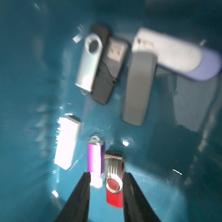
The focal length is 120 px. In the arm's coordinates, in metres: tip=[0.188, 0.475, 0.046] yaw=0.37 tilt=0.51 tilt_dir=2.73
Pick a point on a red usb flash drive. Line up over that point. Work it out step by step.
Red usb flash drive: pixel (114, 184)
Going straight down, the gripper lands at: (117, 164)
Error right in the image ≈ -0.002 m
Error up in the image ≈ -0.020 m
Image right, in the arm's axes = (cos(yaw), sin(yaw)) = (cos(0.37), sin(0.37)) = (0.932, 0.362)
Image up, in the arm's axes = (-sin(yaw), cos(yaw)) = (-0.362, 0.932)
Move = error right · image right + error up · image up = -0.002 · (0.932, 0.362) + (-0.020) · (-0.362, 0.932) = (0.005, -0.019) m
New position = tip + move = (0.188, 0.475) + (0.005, -0.019) = (0.193, 0.456) m
Length of the move = √(0.005² + (-0.019)²) = 0.01965 m
Already lined up (within 0.02 m)? 0.01965 < 0.02, so yes
